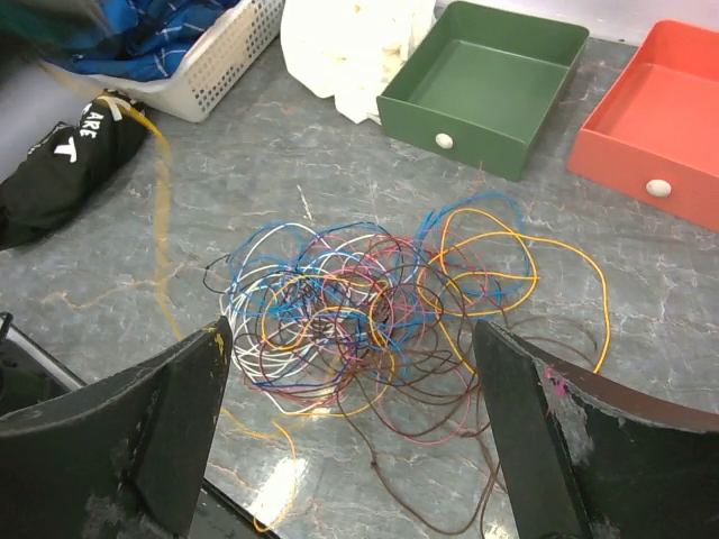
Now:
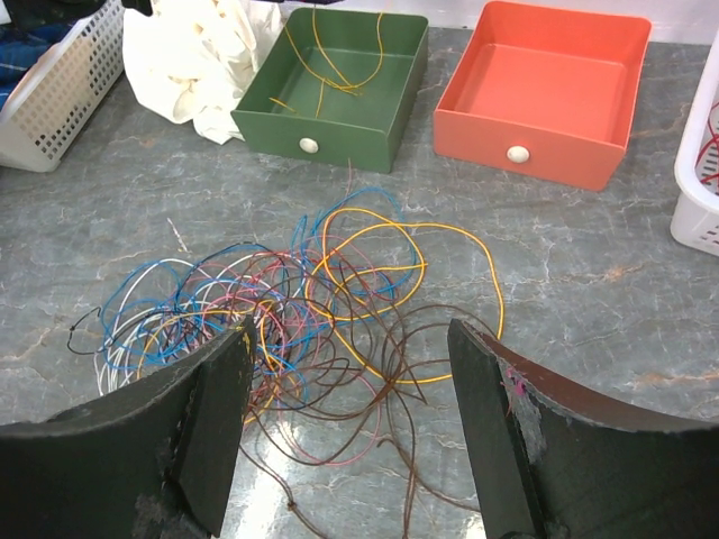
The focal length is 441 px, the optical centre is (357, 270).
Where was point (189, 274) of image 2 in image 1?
[311, 241]
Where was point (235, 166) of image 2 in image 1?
[366, 147]
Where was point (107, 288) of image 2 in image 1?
[236, 238]
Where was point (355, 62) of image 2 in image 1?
[502, 63]
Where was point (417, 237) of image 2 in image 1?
[533, 250]
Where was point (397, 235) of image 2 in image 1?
[513, 243]
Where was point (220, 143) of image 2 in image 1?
[356, 122]
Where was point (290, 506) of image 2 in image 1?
[373, 466]
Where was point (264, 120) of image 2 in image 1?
[405, 110]
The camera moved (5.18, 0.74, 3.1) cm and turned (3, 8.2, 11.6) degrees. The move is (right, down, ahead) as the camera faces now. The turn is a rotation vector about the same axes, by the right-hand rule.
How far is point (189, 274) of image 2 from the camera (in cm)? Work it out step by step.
Same point in image 1: (311, 241)
Lens distortion: small
Corrected for the turn = (311, 241) rotated by (-3, -8.2, -11.6) degrees = (244, 280)
Parallax in x = 244 − 189 = 55 px
Pixels from centre = 244 − 357 = -113 px
Depth = (focal length × move right − pixels from centre × move ahead) ÷ parallax = (441 × 5.18 − (-113) × 3.1) ÷ 55 = (2284.38 − (-350.3)) ÷ 55 = 2634.68 ÷ 55 = 47.9 cm
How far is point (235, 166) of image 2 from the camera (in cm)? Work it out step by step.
Same point in image 1: (366, 147)
Lens distortion: small
Corrected for the turn = (366, 147) rotated by (-3, -8.2, -11.6) degrees = (281, 177)
Parallax in x = 281 − 235 = 46 px
Pixels from centre = 281 − 357 = -76 px
Depth = (focal length × move right − pixels from centre × move ahead) ÷ parallax = (441 × 5.18 − (-76) × 3.1) ÷ 46 = (2284.38 − (-235.6)) ÷ 46 = 2519.98 ÷ 46 = 54.8 cm
